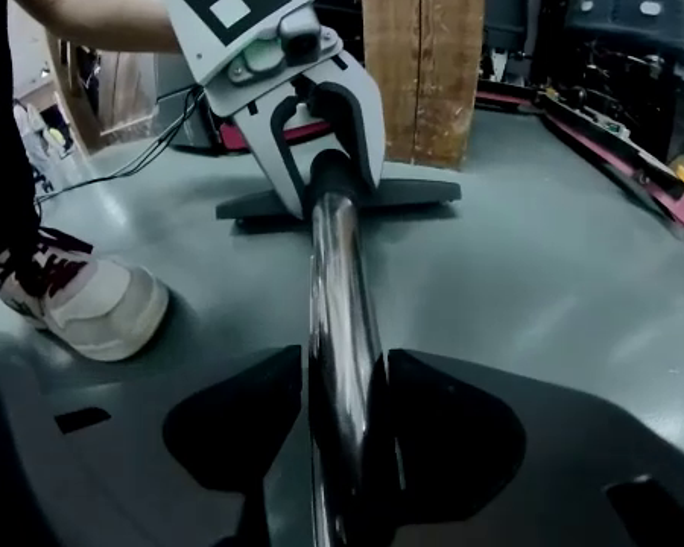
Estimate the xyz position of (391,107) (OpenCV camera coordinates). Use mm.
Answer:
(71, -233, 269)

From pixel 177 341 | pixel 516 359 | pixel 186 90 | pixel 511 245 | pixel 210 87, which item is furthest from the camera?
pixel 186 90

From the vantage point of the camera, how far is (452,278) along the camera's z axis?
19.5 cm

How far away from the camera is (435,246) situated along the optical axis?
22.0 cm

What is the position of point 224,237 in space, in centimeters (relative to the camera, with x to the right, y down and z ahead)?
(-14.0, -4.0, 25.4)

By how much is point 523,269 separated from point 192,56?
313mm

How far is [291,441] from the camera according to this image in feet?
0.428

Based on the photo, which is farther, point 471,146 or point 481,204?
point 471,146

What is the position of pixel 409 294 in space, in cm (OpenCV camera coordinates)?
(5.6, 1.8, 19.0)

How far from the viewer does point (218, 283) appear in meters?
0.212

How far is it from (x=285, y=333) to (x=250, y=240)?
4.83 inches

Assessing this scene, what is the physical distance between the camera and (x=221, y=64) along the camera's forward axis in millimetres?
94

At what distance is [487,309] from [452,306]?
0.030m

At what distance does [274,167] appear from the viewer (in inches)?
5.85

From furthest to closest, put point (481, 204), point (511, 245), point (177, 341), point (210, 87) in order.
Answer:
point (481, 204) > point (511, 245) > point (177, 341) > point (210, 87)

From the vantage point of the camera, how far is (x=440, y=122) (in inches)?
10.27

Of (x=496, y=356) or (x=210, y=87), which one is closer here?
(x=210, y=87)

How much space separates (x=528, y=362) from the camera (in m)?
0.141

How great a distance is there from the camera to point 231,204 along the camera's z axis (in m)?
0.212

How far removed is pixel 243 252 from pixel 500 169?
16.02 inches

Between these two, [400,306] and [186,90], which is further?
[186,90]

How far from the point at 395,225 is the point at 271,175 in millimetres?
145

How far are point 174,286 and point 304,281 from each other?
142 mm
